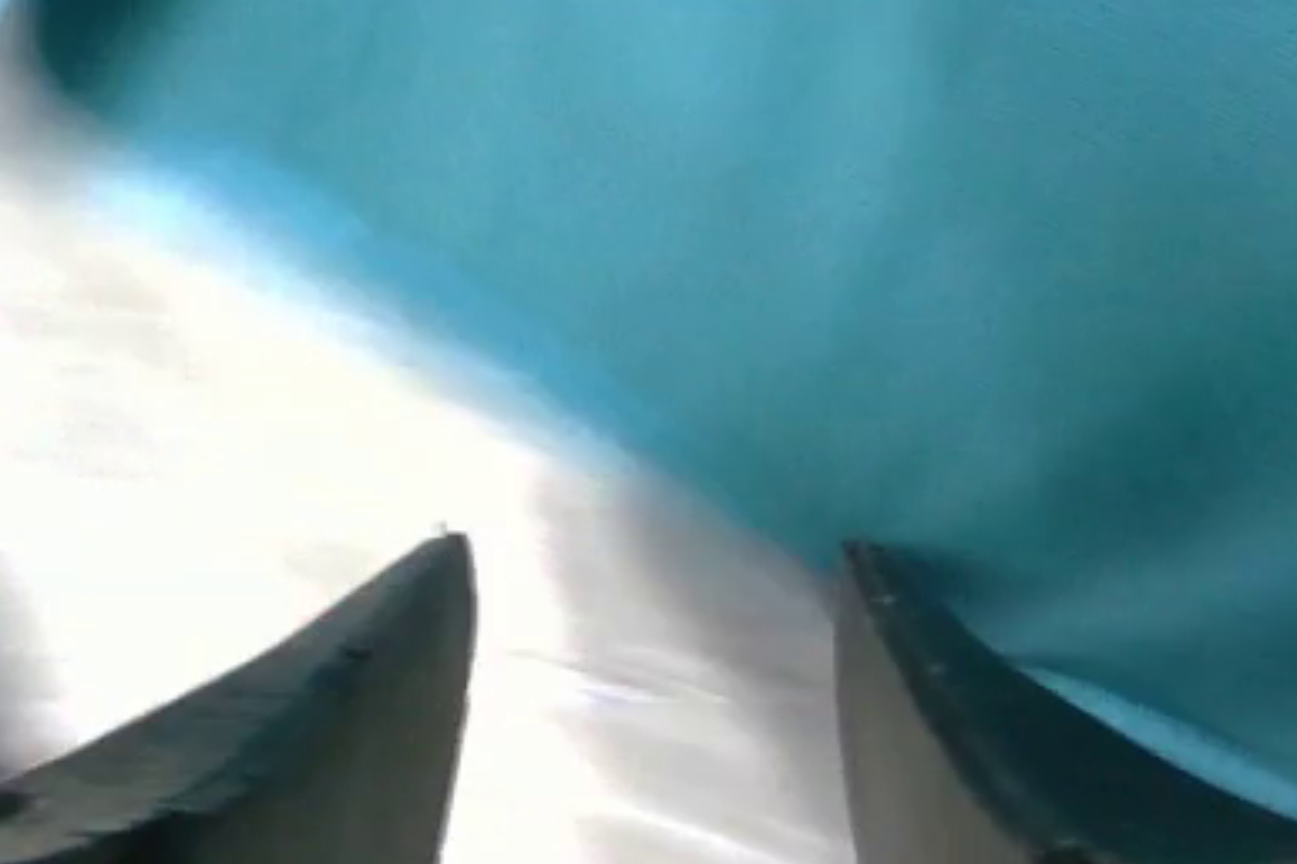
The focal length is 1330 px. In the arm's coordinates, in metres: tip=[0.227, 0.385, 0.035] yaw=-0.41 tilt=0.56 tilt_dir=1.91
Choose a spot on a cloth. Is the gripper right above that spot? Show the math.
Cloth: at (1090, 102)
Spot straight below the gripper: (705, 508)
Offset right in the picture ≈ 0.040 m
Offset up in the picture ≈ 0.054 m
Picture right, in the arm's axes = (cos(yaw), sin(yaw)) = (cos(-0.41), sin(-0.41)) = (0.917, -0.399)
Picture up, in the arm's axes = (-sin(yaw), cos(yaw)) = (0.399, 0.917)
Move = offset right × picture right + offset up × picture up = 0.040 × (0.917, -0.399) + 0.054 × (0.399, 0.917) = (0.058, 0.034) m
Goal = tip + move = (0.227, 0.385) + (0.058, 0.034) = (0.285, 0.419) m
Distance to move = √(0.058² + 0.034²) = 0.067 m
Lined up (within 0.02 m)? 0.067 ≥ 0.02, so no
